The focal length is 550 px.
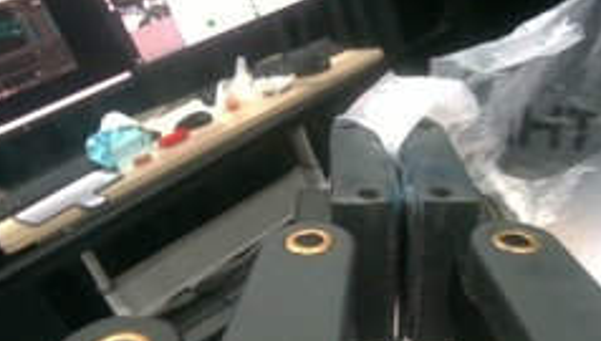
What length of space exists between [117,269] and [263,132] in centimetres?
72.0

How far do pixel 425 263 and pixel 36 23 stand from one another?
152.6 cm

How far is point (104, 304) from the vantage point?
1595 millimetres

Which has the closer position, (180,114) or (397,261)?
(397,261)

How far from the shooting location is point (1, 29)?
137.5 cm

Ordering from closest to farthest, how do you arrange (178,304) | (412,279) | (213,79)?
(412,279), (213,79), (178,304)

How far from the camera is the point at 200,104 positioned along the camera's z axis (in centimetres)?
154.1

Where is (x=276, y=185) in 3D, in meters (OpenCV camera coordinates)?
(-0.077, 0.053, 1.870)

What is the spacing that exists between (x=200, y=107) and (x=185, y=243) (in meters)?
0.454

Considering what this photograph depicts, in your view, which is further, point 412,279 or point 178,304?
point 178,304

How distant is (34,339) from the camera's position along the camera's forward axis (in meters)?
1.582

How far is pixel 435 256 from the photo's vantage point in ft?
0.287

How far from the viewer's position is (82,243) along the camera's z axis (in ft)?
3.297

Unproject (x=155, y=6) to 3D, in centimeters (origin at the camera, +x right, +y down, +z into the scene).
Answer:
(-38.4, -43.7, 153.1)

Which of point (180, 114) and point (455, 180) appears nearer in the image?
point (455, 180)

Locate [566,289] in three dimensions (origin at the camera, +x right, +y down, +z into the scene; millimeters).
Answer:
(34, 15, 66)

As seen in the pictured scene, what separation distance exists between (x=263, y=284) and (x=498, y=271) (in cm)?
3.1

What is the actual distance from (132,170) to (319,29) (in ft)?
2.747

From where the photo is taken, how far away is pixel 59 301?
5.121 feet

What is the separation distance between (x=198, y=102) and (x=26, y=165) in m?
0.471

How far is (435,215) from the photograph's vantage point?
8.6 cm

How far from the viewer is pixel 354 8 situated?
1687 mm

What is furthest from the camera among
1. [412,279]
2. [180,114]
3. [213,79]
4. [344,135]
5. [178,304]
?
[178,304]
